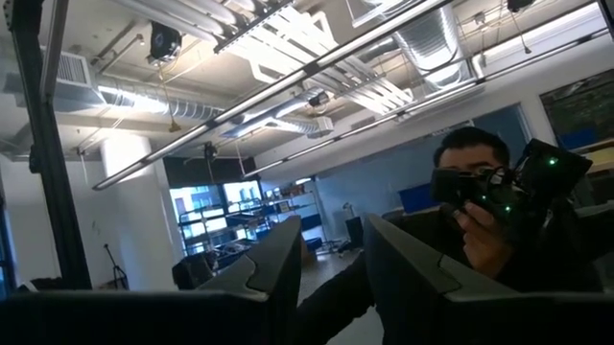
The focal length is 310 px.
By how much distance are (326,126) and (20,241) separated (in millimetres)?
4182

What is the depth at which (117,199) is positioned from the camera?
4011 millimetres

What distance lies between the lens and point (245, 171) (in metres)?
5.49

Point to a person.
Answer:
(485, 241)

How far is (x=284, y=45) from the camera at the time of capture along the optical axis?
2.59 metres

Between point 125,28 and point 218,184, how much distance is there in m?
2.98

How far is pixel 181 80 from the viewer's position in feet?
10.93

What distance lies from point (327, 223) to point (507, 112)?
3215 millimetres

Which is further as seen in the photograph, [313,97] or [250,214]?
[250,214]

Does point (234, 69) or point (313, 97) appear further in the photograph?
point (313, 97)

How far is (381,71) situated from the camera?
3871 mm

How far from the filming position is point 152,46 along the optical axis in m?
2.50

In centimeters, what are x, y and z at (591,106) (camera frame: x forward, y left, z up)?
(396.1, -363.6, 88.4)

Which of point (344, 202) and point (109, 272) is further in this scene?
point (344, 202)

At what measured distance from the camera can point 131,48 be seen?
8.810 ft

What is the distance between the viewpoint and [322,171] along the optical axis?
17.756ft

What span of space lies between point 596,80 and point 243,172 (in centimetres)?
518.6

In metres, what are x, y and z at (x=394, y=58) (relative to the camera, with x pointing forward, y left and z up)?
(3.726, -1.032, 1.402)
